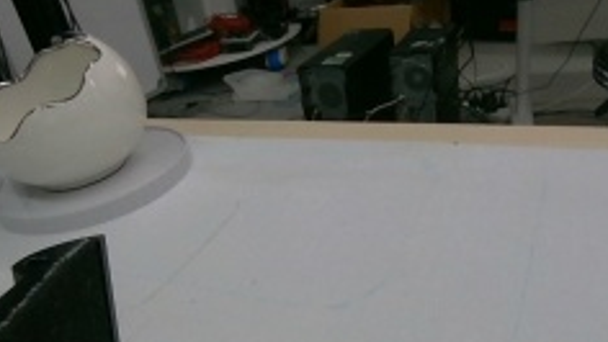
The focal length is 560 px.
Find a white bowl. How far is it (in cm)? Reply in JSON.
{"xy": [60, 124], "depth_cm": 39.9}
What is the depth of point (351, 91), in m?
1.74
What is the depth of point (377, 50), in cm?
183.0
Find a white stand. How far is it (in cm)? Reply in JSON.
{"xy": [32, 209], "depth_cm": 43.4}
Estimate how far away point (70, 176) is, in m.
0.43
